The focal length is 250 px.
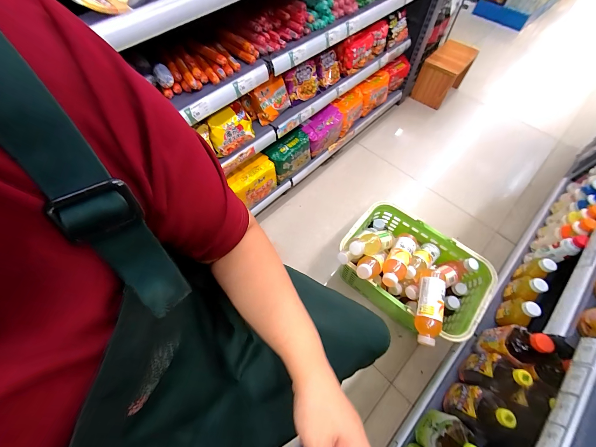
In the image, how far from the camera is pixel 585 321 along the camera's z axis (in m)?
0.57

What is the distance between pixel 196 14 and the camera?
51.6 centimetres

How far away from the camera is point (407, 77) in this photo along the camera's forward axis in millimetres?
1357

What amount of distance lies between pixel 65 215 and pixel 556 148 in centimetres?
190.4

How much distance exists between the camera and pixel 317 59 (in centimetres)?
92.0

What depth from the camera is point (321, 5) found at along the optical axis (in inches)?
29.75

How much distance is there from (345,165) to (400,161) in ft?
1.72

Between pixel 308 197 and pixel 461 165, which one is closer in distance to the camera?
pixel 308 197

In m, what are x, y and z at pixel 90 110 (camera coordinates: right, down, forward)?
(-0.113, -0.061, 0.137)

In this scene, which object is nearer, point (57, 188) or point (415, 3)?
point (57, 188)

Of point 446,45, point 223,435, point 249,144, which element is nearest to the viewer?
point 223,435

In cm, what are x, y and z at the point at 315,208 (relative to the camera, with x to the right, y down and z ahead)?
(8.3, -7.1, 120.6)

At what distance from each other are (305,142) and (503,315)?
900 millimetres

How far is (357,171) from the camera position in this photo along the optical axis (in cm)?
131.9

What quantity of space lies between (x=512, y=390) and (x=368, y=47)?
46.31 inches

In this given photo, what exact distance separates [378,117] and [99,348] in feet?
4.85

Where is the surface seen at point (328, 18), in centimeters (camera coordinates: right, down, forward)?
(9.5, -64.1, 79.1)

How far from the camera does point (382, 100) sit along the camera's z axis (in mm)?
1281

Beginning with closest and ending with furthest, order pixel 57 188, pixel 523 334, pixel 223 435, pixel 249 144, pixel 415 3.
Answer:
1. pixel 57 188
2. pixel 223 435
3. pixel 523 334
4. pixel 249 144
5. pixel 415 3

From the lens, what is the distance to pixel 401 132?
157.8 centimetres

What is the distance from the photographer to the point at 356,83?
43.51 inches

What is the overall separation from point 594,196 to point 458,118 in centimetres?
80.0
